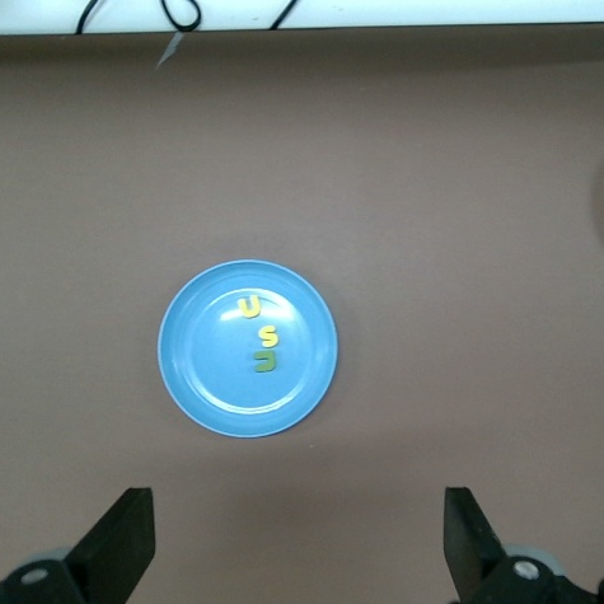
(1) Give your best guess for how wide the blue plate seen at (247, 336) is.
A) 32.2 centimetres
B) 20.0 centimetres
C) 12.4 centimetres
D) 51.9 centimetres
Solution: B) 20.0 centimetres
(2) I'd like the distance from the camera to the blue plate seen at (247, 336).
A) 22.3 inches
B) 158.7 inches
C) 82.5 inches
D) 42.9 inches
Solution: A) 22.3 inches
